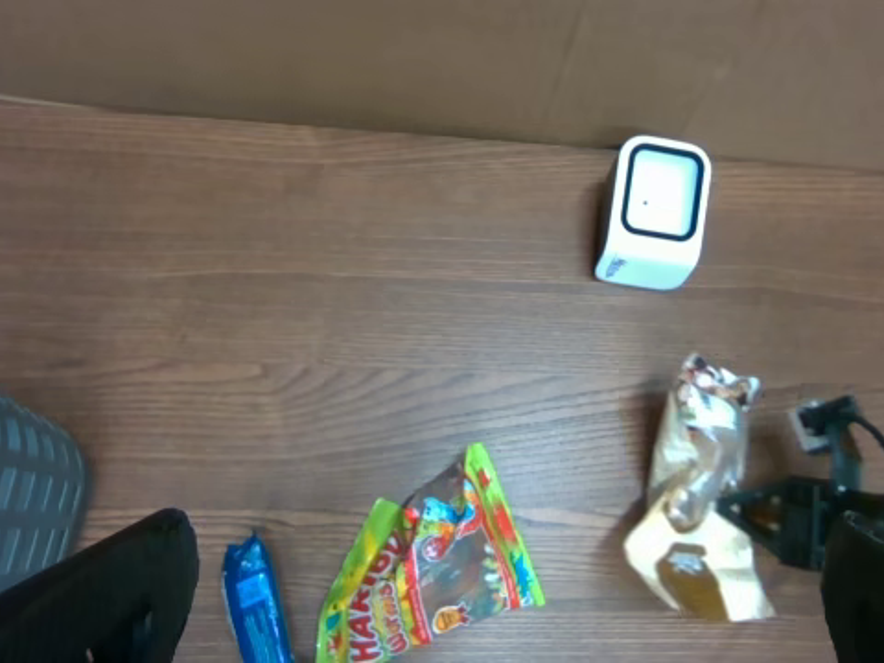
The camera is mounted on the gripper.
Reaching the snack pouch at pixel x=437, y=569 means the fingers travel 2 inches left, 11 inches down and 10 inches forward.
